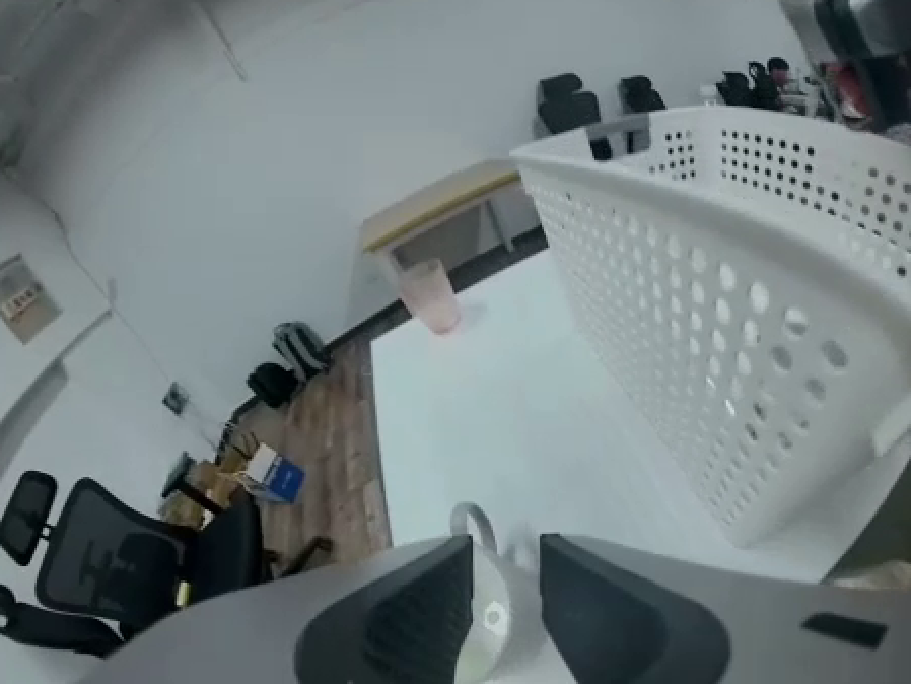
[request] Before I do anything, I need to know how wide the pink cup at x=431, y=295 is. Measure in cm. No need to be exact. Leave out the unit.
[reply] 7
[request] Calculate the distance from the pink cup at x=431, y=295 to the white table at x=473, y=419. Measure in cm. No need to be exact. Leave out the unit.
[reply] 19
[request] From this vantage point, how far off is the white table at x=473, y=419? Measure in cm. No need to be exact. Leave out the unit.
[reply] 35
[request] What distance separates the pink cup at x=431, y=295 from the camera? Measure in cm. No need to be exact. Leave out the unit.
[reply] 42
